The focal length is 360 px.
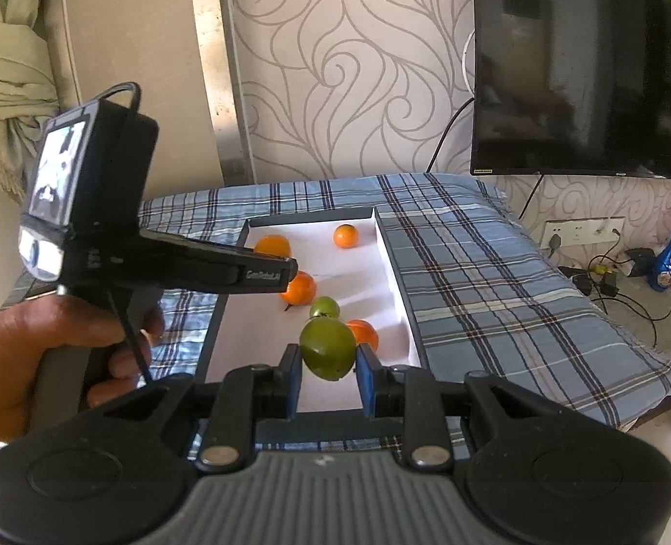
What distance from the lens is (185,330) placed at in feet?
1.169

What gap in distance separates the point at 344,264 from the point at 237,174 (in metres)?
0.366

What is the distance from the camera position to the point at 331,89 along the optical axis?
0.645 m

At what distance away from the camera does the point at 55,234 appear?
0.109 metres

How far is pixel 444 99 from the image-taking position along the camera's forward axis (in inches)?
26.21

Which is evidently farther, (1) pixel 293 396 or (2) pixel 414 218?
(2) pixel 414 218

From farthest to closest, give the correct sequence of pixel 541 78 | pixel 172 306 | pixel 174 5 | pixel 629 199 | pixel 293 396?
pixel 629 199 → pixel 541 78 → pixel 174 5 → pixel 172 306 → pixel 293 396

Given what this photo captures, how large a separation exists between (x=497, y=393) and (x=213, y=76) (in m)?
0.664

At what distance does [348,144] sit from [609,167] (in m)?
0.660

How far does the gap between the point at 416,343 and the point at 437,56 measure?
1.994ft

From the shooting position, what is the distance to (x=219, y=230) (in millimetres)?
528

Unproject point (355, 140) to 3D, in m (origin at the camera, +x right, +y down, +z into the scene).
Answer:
(0.042, -0.271, 0.712)

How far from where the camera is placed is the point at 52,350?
0.131 meters

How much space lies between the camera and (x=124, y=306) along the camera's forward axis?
143 millimetres

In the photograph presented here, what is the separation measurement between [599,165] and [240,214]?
0.824m

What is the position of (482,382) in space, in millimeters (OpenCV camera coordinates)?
(38, 28, 84)

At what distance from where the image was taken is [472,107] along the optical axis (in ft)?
2.215

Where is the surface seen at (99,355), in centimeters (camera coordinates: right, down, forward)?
(-11.6, 4.2, 14.8)

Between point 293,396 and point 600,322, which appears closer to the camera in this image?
point 293,396

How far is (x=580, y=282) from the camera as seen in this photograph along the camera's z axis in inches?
35.23

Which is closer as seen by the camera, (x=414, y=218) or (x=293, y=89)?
(x=414, y=218)

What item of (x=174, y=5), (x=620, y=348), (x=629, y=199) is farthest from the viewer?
(x=629, y=199)

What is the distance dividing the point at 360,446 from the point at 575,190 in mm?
912
